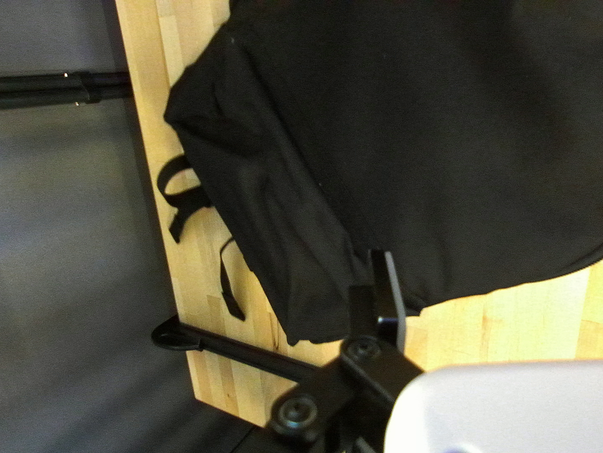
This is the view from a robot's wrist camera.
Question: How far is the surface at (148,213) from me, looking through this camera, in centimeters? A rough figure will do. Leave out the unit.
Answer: 80

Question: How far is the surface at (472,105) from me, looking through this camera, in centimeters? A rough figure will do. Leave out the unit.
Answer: 30

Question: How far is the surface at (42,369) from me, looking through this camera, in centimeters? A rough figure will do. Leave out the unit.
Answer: 69

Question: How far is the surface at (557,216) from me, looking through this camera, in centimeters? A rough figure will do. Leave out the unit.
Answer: 29

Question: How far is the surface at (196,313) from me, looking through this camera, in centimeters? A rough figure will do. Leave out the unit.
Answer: 69

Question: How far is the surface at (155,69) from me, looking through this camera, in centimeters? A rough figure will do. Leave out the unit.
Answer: 57

